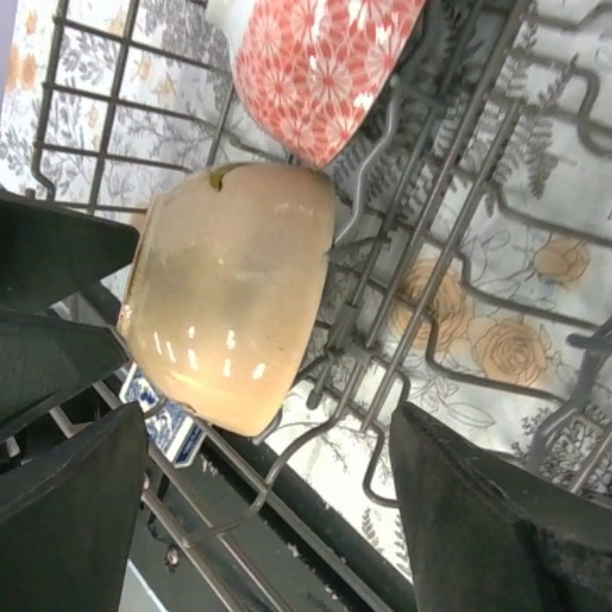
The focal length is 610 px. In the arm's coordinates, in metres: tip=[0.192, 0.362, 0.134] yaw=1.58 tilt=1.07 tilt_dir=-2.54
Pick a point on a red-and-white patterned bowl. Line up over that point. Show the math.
Red-and-white patterned bowl: at (315, 48)
Where the gripper would land: (499, 372)
Gap right in the image ≈ -0.015 m
Gap up in the image ≈ 0.104 m
Image right, in the arm's axes = (cos(yaw), sin(yaw)) = (cos(1.58), sin(1.58)) = (-0.009, 1.000)
Image up, in the arm's axes = (-sin(yaw), cos(yaw)) = (-1.000, -0.009)
Move = gap right · image right + gap up · image up = -0.015 · (-0.009, 1.000) + 0.104 · (-1.000, -0.009) = (-0.104, -0.016) m
New position = tip + move = (0.192, 0.362) + (-0.104, -0.016) = (0.088, 0.346) m
Length of the move = √((-0.104)² + (-0.016)²) = 0.105 m
Already lined up (within 0.02 m)? 0.105 ≥ 0.02, so no
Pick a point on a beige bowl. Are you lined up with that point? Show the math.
Beige bowl: at (228, 264)
Where the gripper would land: (499, 372)
Gap right in the image ≈ -0.056 m
Gap up in the image ≈ 0.042 m
Image right, in the arm's axes = (cos(yaw), sin(yaw)) = (cos(1.58), sin(1.58)) = (-0.009, 1.000)
Image up, in the arm's axes = (-sin(yaw), cos(yaw)) = (-1.000, -0.009)
Move = gap right · image right + gap up · image up = -0.056 · (-0.009, 1.000) + 0.042 · (-1.000, -0.009) = (-0.041, -0.056) m
New position = tip + move = (0.192, 0.362) + (-0.041, -0.056) = (0.151, 0.306) m
Length of the move = √((-0.041)² + (-0.056)²) = 0.069 m
Lined up (within 0.02 m)? 0.069 ≥ 0.02, so no
